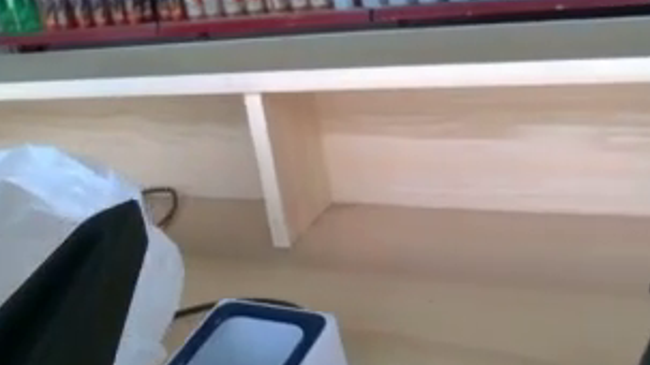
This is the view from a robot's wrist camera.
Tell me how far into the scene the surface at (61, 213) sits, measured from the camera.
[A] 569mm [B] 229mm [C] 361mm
A
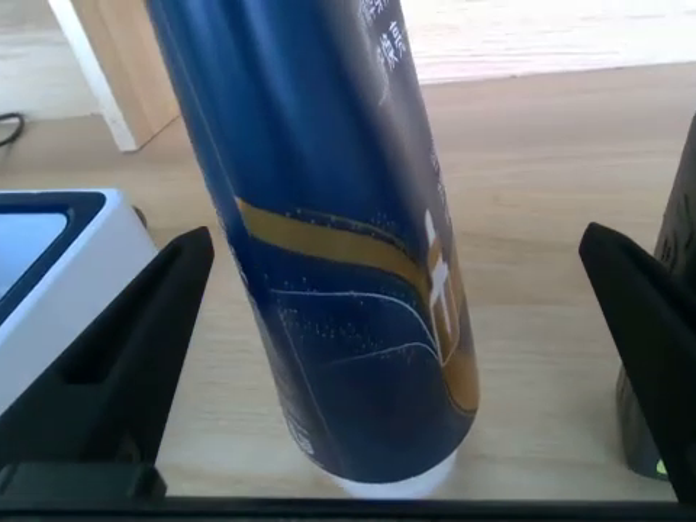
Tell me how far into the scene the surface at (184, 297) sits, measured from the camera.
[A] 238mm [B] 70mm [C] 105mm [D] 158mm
C
